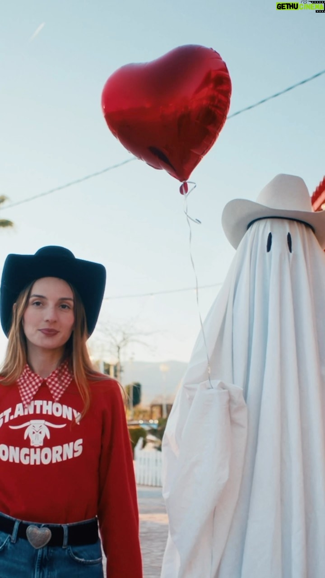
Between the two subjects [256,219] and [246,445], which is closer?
[246,445]

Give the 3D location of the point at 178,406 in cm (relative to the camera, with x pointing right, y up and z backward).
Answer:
(7, -49, -247)

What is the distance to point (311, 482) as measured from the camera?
7.22ft

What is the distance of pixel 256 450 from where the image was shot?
2254mm

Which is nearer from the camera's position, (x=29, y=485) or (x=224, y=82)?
(x=29, y=485)

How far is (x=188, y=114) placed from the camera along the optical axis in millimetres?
2359

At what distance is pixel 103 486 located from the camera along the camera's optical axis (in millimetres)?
2188

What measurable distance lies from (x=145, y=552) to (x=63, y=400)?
4.66 m

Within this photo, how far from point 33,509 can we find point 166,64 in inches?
68.9

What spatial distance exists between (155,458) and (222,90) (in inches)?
503

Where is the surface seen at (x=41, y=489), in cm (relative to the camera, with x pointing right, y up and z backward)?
(-41, -68, -202)

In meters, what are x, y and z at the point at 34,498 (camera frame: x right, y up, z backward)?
(-0.43, -0.71, -2.00)

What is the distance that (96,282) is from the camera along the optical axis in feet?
7.97

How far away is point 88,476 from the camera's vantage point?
6.94 feet

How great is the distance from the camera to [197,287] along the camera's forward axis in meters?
2.35

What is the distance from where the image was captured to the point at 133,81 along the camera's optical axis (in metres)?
2.40

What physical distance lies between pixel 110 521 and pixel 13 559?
14.7 inches

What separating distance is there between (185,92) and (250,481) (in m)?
1.53

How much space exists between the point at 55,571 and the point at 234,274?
1.37m

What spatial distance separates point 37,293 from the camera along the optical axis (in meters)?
2.28

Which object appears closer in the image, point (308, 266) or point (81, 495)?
point (81, 495)
